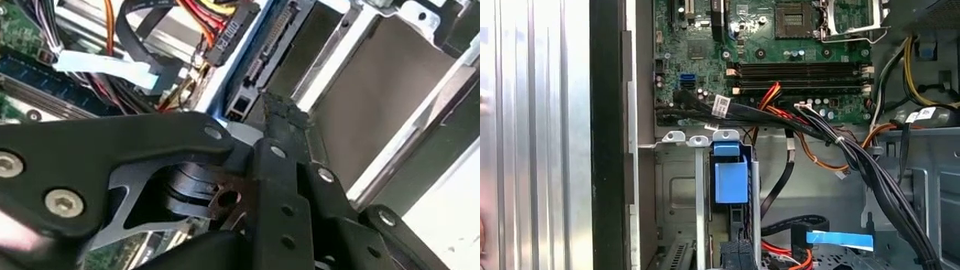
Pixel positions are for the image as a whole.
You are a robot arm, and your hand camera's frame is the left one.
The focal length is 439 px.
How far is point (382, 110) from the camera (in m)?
0.252
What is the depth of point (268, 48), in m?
0.184
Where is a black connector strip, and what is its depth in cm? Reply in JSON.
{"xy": [260, 55], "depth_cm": 18.5}
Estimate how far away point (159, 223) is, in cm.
11.0
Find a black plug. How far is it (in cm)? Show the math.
Location: (229, 34)
Edges: (210, 65), (252, 1)
Apparent size = √((252 - 210)² + (65 - 1)²) = 77 px
Physical size ≈ 2.5 cm
Distance = focal length × physical size / apparent size = 439 × 2.5 / 77 = 14.3 cm
